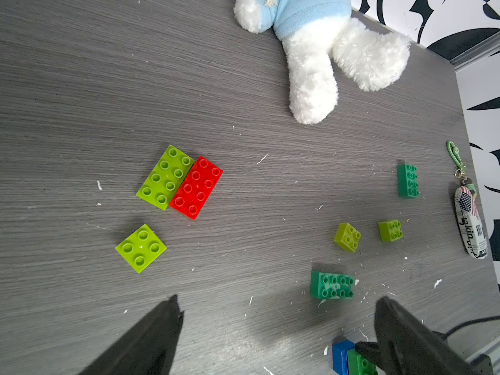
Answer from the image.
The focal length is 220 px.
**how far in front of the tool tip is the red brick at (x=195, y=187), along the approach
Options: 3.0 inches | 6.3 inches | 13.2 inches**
6.3 inches

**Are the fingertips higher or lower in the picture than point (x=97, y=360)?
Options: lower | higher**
higher

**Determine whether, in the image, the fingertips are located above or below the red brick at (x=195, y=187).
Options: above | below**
below

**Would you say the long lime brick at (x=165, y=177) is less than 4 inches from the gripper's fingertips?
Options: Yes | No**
No

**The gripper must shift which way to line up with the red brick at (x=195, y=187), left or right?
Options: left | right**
left

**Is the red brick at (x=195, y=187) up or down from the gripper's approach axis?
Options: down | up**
down

